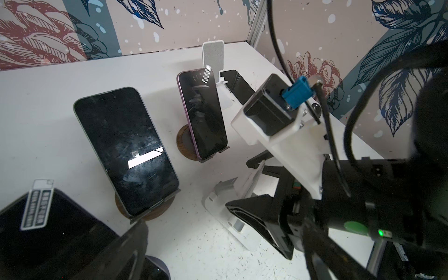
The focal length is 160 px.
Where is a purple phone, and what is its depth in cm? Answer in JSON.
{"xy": [202, 113], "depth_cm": 28.1}
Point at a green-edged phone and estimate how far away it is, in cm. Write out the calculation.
Pixel: (126, 150)
Opposite edges: (102, 93), (156, 206)
Size in the image = √((156 - 102)² + (206 - 93)²) = 125 px
Physical size ≈ 14.9 cm
Distance = focal length × physical size / size in the image = 160 × 14.9 / 125 = 19.1 cm
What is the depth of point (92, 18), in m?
0.40
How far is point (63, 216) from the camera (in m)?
0.11
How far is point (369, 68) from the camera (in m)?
0.49
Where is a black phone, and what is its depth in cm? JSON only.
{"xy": [48, 230], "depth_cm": 10.3}
